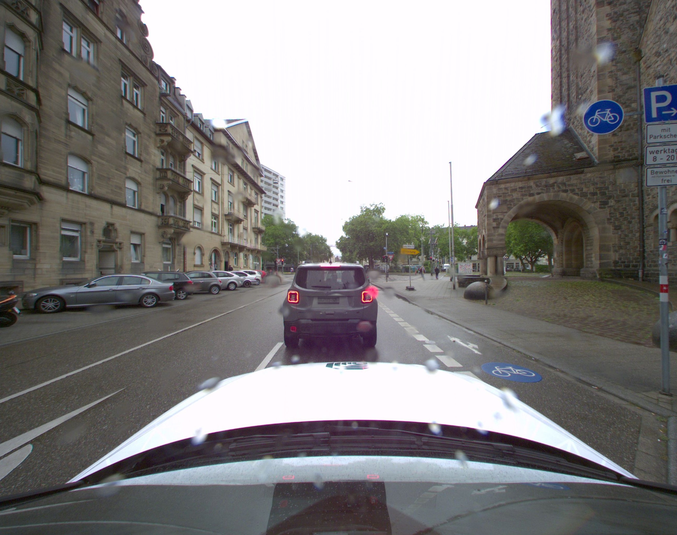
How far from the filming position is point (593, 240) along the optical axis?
576 inches

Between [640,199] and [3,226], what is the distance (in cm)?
3026

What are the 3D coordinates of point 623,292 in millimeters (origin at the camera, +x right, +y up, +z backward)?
(11299, -1063, -10229)

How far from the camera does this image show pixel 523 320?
22.8ft

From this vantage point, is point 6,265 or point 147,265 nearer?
point 6,265

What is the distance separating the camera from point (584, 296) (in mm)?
9853

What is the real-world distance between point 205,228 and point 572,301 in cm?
2963

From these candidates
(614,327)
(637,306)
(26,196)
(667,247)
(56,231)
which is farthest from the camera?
(56,231)

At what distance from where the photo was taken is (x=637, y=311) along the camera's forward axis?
284 inches

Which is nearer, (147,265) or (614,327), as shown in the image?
(614,327)

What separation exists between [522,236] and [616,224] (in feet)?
172

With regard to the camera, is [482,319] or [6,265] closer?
[482,319]

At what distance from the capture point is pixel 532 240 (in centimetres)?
5677

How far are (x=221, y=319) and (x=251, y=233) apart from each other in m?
35.3

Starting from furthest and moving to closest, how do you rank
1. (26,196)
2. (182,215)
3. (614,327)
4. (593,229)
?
(182,215)
(593,229)
(26,196)
(614,327)

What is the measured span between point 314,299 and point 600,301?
10379 millimetres

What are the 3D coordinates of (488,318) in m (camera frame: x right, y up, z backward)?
(4.23, -1.51, -7.37)

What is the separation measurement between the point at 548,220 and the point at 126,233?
30627mm

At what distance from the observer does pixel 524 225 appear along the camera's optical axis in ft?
192

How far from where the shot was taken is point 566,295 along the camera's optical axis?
10.3 metres

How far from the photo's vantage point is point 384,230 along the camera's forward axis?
245ft

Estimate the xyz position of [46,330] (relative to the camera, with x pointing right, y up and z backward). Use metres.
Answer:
(-7.95, -1.71, -6.78)

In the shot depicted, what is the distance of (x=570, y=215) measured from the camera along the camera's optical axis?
54.3 feet
